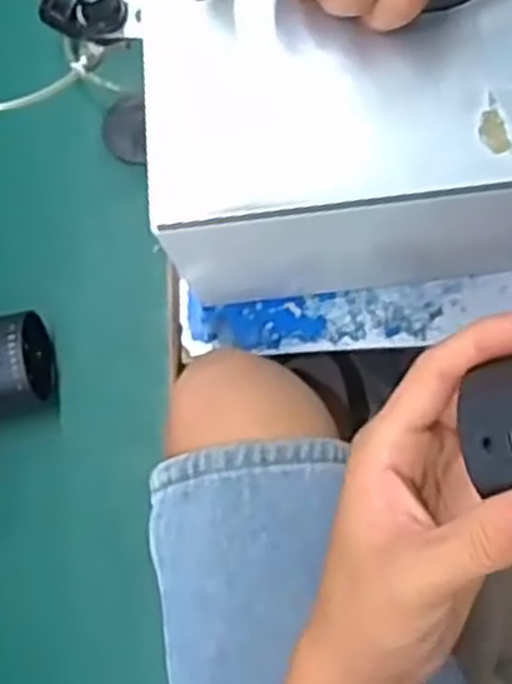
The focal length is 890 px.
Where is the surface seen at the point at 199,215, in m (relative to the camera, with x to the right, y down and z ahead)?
(-0.027, -0.062, 0.434)

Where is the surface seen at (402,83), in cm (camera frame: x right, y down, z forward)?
(7.4, -13.0, 43.1)

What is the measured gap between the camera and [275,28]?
45.0cm

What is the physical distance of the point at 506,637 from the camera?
4.032 feet

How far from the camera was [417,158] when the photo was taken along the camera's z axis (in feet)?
1.40

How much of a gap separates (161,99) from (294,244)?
0.15m

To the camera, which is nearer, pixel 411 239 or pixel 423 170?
pixel 423 170

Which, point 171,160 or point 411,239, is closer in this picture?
point 171,160

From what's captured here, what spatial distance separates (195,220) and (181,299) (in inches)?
5.83

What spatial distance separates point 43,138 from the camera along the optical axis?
61.3 cm

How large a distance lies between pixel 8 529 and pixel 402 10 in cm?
36.8

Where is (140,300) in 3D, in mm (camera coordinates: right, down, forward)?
(-74, -29, 590)

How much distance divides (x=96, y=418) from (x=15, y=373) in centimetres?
7.1

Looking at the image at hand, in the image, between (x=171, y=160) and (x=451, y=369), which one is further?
(x=171, y=160)

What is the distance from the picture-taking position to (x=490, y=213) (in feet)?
1.84

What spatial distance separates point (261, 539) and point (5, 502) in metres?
0.18

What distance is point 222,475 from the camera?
462mm

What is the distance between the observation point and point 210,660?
0.45 m

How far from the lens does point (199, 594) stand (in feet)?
1.50

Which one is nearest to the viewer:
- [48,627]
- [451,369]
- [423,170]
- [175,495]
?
[451,369]

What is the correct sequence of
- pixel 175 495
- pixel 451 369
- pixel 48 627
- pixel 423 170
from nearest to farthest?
1. pixel 451 369
2. pixel 423 170
3. pixel 175 495
4. pixel 48 627

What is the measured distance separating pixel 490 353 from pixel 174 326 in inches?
11.50

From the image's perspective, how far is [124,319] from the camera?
1.922ft
